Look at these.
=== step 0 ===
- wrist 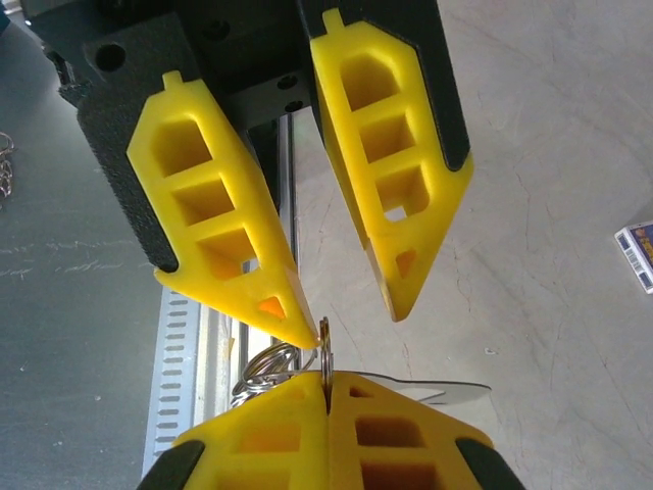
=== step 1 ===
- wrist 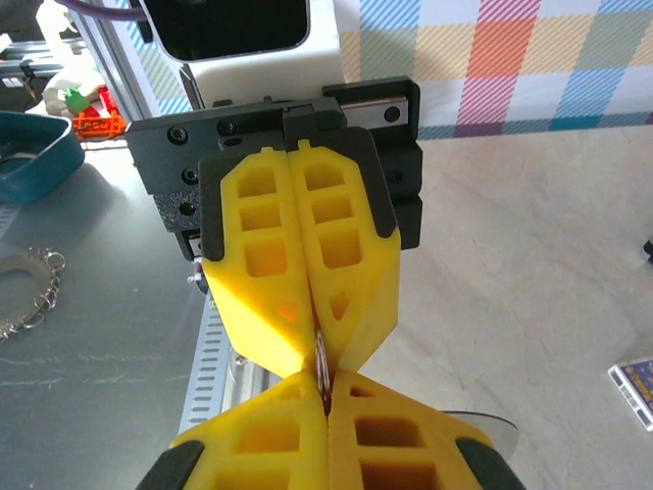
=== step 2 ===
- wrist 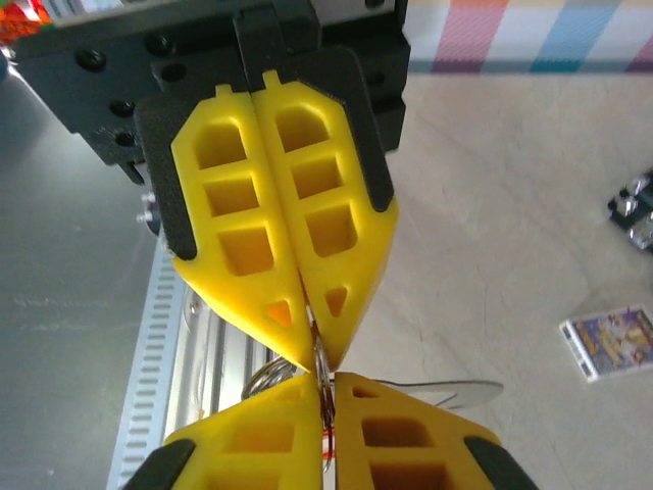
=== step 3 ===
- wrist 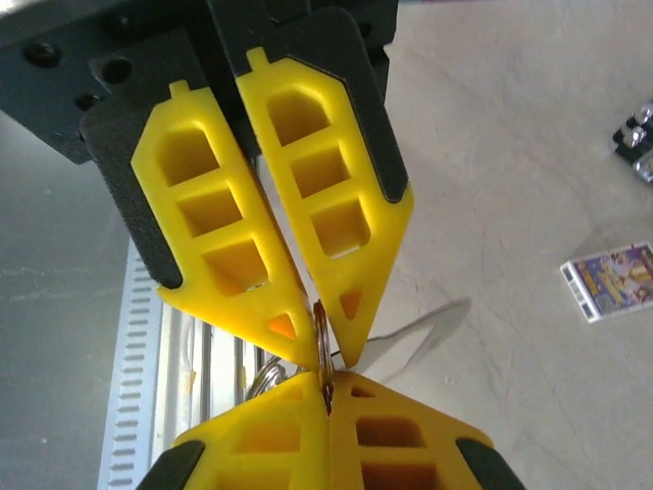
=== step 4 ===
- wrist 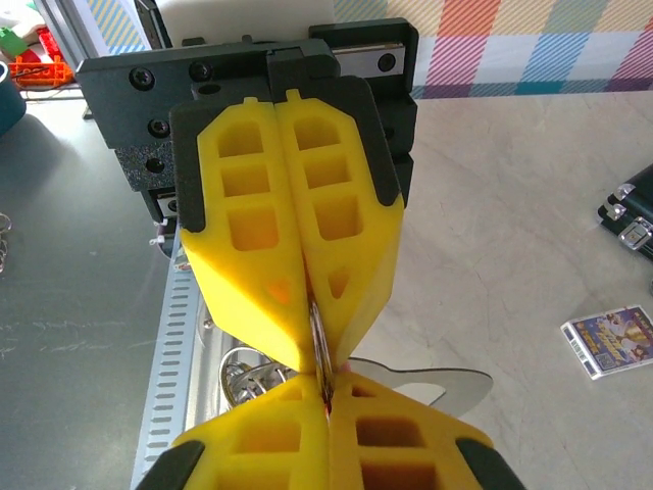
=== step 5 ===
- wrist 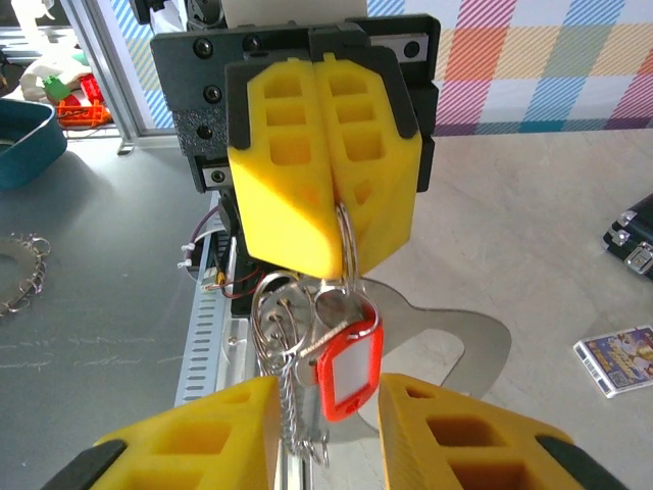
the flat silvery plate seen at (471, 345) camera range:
451 mm
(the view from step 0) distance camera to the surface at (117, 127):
81 mm
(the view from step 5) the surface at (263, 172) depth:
97 mm
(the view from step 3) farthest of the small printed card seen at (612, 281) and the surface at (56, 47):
The small printed card seen at (612, 281)
